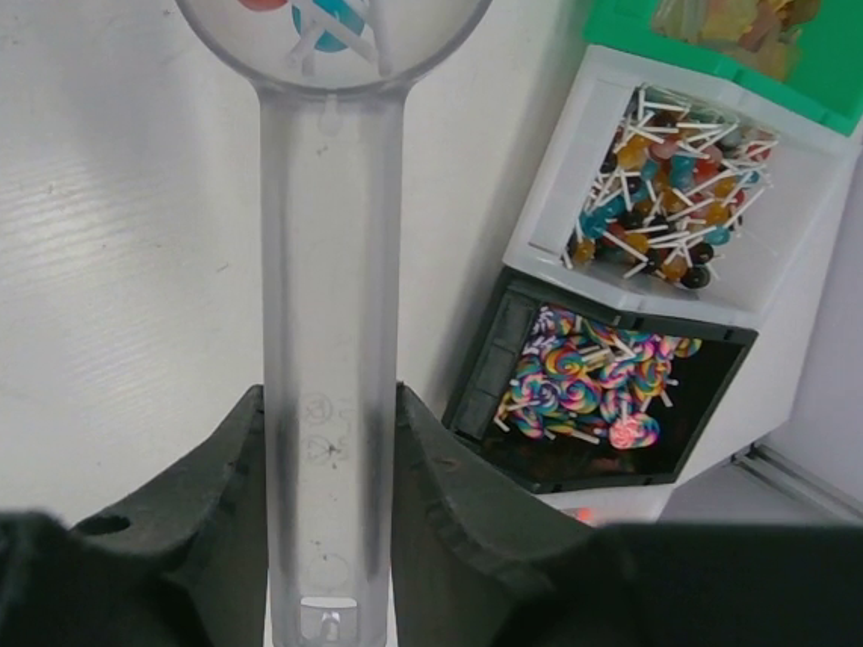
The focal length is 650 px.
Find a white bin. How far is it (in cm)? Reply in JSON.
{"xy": [815, 151], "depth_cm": 37.9}
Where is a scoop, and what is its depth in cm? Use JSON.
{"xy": [330, 38], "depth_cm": 10.2}
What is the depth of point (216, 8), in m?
0.10
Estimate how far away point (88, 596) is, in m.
0.04
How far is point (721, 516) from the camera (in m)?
0.67
